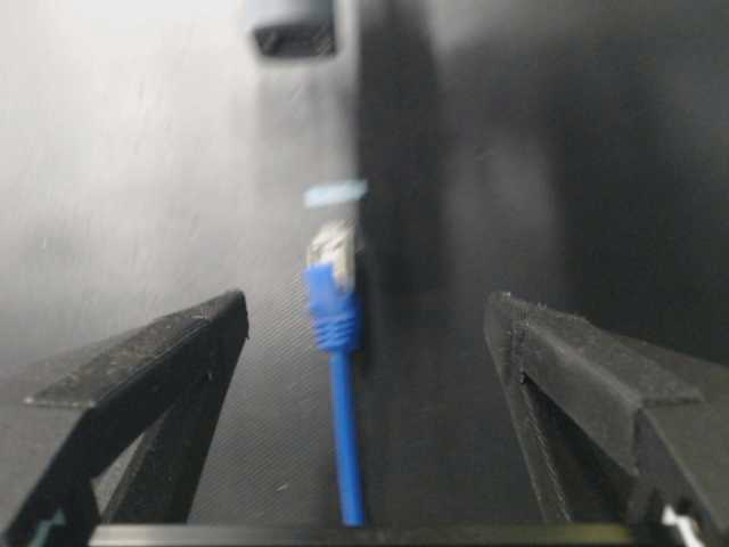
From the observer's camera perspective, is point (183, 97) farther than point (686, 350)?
Yes

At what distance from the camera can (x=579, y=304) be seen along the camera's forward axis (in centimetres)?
20.9

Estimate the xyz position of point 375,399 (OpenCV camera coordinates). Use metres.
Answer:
(0.004, 0.032, 0.205)

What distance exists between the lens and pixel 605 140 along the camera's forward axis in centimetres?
22.6

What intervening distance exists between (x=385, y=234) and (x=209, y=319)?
9.6 centimetres

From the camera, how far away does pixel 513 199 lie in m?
0.223

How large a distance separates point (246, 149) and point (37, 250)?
74 mm

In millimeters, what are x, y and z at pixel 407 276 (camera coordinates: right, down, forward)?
(14, -2, 218)

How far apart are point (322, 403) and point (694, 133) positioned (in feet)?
0.451

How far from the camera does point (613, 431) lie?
0.099m

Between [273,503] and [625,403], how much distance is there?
0.411ft

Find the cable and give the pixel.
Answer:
(338,377)

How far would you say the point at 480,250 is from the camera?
218mm

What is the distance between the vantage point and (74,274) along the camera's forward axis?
0.755 ft

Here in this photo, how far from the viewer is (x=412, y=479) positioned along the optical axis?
0.196 m

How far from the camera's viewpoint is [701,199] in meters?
0.216
